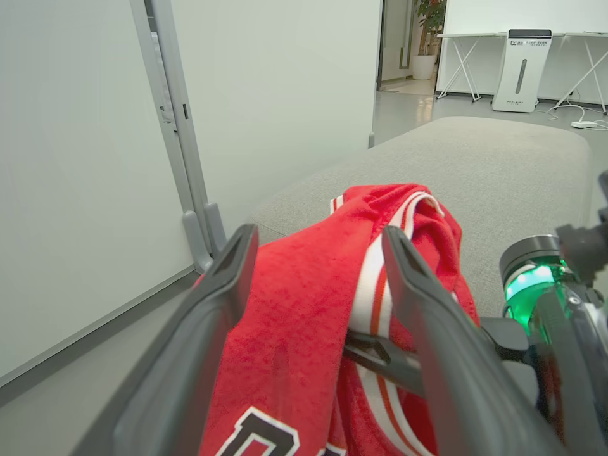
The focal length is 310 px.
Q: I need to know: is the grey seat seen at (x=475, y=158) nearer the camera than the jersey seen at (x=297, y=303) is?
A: No.
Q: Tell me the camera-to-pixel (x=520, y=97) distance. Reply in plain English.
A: 2859 mm, roughly.
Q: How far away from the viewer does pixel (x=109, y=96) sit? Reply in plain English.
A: About 595 mm from the camera.
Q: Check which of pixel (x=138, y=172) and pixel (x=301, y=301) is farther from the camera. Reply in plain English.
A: Pixel (x=138, y=172) lies farther out.
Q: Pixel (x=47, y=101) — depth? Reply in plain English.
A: It's 521 mm away.
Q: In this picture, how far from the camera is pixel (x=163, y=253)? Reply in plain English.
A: It's about 793 mm away.
